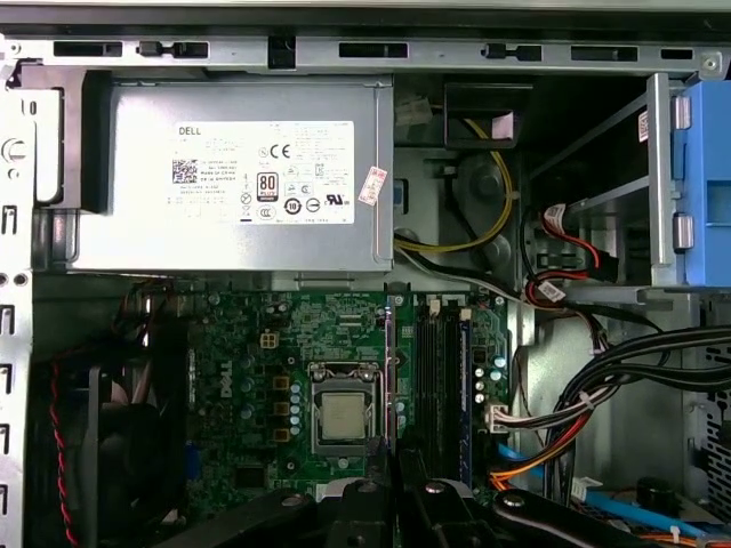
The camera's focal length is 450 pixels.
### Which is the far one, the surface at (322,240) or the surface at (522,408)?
surface at (522,408)

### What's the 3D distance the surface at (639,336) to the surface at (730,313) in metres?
0.108

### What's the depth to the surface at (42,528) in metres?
0.174

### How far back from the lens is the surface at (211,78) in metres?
0.183

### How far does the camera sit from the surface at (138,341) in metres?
0.259

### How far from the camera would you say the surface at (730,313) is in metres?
0.318

